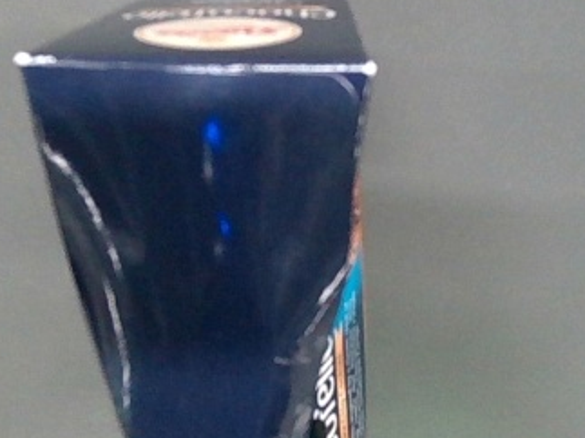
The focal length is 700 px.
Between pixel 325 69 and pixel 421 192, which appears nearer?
pixel 325 69

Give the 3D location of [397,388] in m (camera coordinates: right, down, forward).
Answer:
(0.068, 0.110, 0.455)

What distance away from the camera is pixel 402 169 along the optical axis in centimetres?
39.0

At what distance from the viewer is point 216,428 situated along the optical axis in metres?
0.090

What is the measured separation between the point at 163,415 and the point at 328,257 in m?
0.030

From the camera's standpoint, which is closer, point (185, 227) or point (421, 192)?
point (185, 227)

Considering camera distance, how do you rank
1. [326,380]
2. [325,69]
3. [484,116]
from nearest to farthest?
1. [325,69]
2. [326,380]
3. [484,116]

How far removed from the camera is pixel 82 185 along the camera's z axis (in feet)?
0.256

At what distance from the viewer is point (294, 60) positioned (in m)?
0.075

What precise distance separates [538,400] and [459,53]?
239 mm

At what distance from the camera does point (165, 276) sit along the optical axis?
0.082 metres

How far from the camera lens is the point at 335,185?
3.15 inches

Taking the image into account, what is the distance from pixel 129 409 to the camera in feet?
0.295

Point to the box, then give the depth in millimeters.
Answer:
[218,268], 81 millimeters

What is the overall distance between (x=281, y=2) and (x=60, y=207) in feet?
0.317

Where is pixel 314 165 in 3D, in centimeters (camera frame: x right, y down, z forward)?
(0.2, -0.6, 7.8)

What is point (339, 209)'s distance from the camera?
83 millimetres
